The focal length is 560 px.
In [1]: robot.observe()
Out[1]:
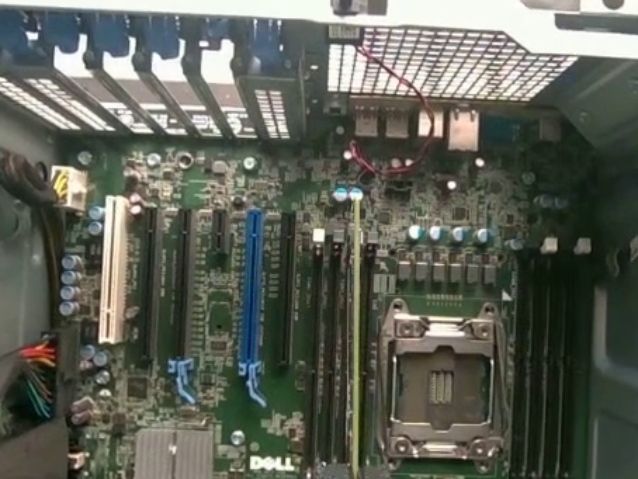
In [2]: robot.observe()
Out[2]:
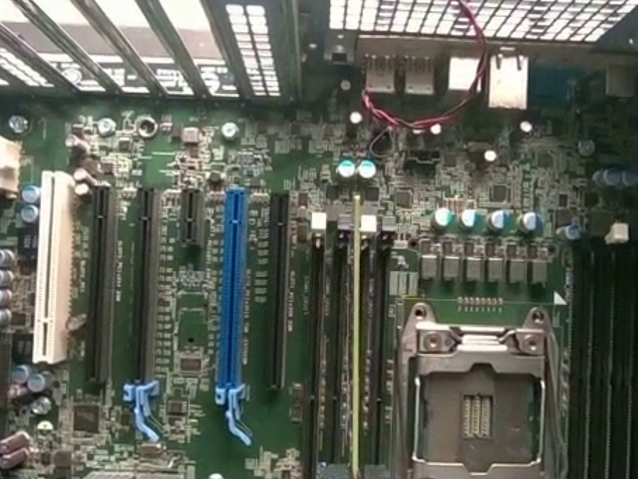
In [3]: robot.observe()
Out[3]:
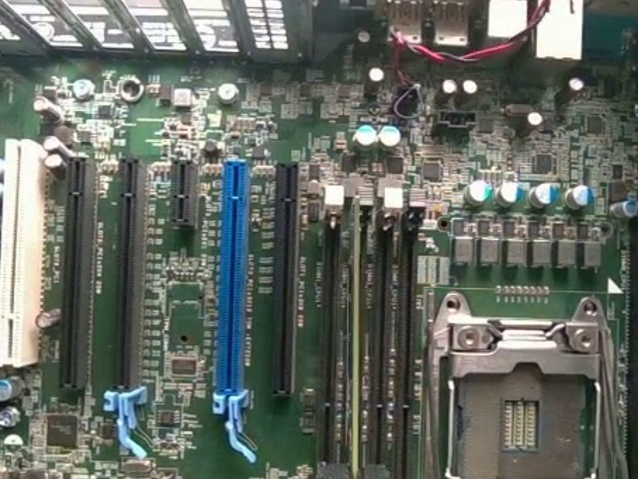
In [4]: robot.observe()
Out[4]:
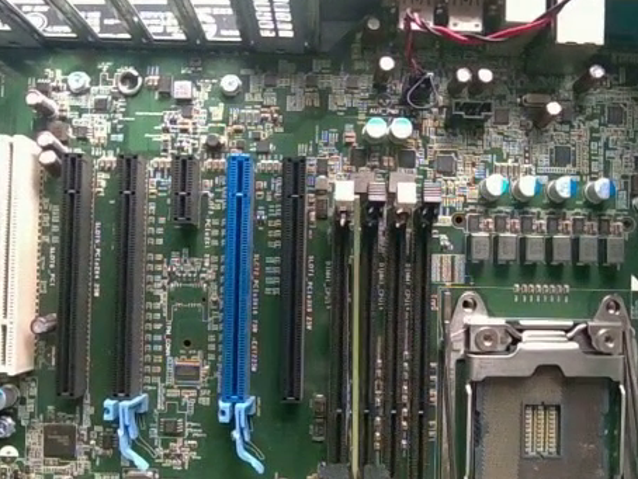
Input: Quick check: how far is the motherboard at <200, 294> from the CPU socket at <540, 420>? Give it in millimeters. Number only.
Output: 139
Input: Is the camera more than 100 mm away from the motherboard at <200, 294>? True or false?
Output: true
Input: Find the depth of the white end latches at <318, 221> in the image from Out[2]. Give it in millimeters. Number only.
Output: 246
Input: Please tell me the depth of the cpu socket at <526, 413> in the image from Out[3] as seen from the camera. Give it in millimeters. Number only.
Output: 217
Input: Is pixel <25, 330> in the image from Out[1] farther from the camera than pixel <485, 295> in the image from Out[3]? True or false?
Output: true
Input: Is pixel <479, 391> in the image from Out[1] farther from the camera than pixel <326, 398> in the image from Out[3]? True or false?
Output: true
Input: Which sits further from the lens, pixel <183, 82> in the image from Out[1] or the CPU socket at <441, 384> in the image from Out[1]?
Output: CPU socket at <441, 384> in the image from Out[1]
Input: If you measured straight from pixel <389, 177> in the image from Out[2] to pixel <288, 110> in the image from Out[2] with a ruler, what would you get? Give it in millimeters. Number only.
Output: 58
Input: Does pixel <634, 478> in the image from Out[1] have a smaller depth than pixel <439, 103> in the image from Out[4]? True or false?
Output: false
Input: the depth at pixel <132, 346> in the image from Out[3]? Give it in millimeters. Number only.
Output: 216
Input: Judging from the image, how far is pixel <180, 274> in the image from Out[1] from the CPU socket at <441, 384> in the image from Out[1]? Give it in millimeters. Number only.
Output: 170
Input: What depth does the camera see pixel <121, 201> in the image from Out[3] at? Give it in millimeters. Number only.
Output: 218
